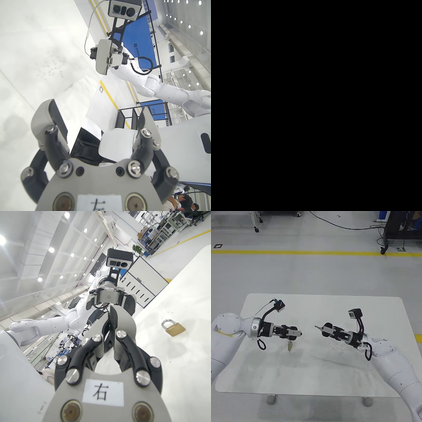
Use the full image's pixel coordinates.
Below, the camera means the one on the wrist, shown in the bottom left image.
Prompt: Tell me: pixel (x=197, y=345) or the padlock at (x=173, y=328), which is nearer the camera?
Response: Pixel (x=197, y=345)

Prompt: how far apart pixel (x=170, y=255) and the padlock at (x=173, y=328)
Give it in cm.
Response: 386.1 cm

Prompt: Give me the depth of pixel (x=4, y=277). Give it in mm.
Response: 2636 mm

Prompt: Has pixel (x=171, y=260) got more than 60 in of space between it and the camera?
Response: Yes

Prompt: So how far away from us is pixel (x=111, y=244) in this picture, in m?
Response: 5.705 m

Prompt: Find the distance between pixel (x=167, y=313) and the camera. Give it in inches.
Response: 15.2 in

